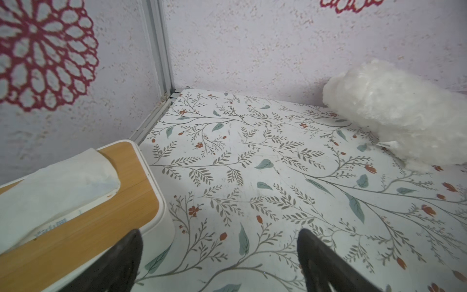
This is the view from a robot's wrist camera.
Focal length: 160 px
Which way should I jog the tool to line it up with the tissue box seen at (121, 192), left or right? Return JSON.

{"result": "left"}

how much further forward from fingertips to the tissue box seen at (121, 192)
I need it in cm. Return JSON.

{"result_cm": 5.5}

